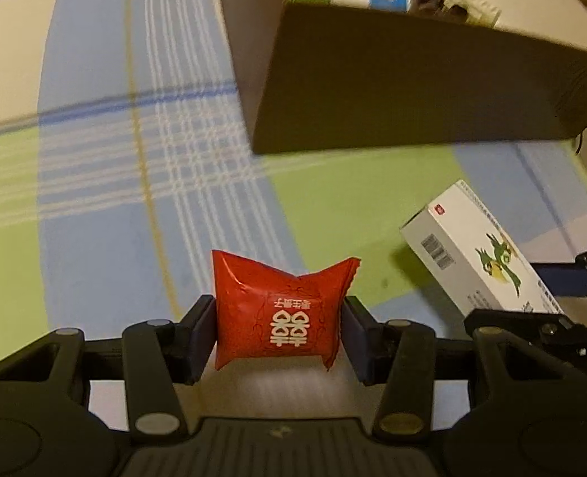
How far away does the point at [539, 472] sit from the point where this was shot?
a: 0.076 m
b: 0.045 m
b
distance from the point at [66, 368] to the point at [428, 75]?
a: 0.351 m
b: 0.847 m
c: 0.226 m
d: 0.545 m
c
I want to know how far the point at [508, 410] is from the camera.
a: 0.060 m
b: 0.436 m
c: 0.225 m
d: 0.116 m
a
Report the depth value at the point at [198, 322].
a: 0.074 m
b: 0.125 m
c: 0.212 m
b
